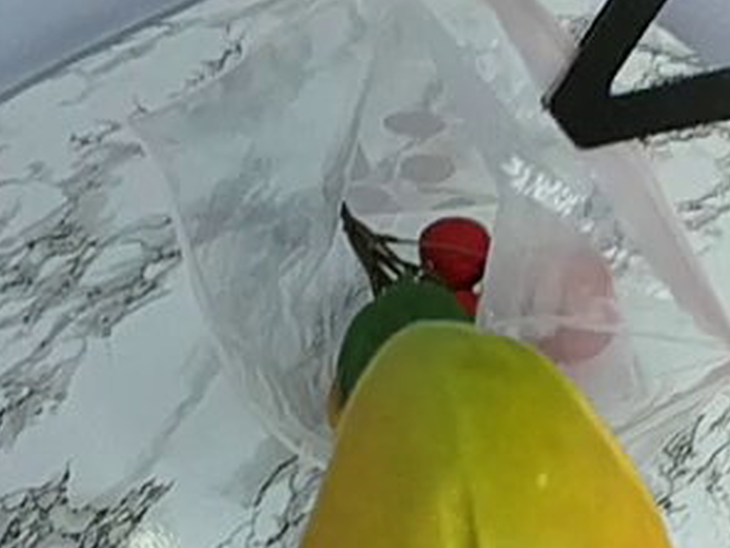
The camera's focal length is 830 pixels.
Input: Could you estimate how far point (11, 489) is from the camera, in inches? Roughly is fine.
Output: The camera is 16 in from point (11, 489).
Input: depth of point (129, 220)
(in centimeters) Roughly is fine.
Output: The depth is 51 cm.
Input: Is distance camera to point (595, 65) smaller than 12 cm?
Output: No
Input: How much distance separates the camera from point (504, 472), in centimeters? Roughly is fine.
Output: Around 7 cm.
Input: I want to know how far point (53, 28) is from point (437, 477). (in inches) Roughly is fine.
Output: About 24 in, straight-line.
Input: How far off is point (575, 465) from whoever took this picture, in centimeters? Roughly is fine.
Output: Its depth is about 7 cm.
